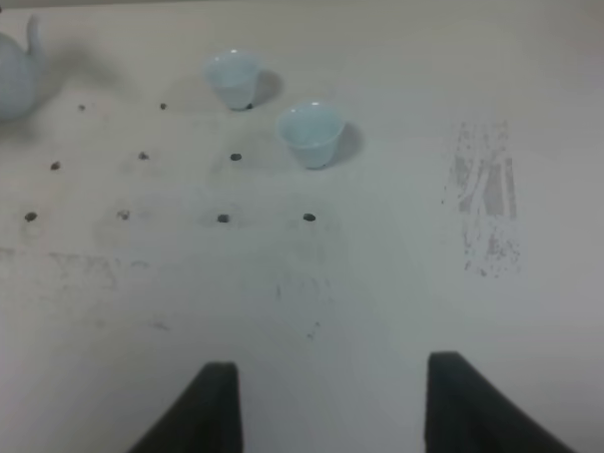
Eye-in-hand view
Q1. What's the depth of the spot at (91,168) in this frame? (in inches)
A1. Estimated at 22.2 in.

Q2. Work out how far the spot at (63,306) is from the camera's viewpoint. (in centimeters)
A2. Roughly 46.4 cm.

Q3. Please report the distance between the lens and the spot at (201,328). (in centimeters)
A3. About 43.6 cm.

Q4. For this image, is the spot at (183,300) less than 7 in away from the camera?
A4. no

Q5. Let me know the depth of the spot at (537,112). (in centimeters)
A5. Somewhere near 54.4 cm.

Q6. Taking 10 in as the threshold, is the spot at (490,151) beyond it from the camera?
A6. yes

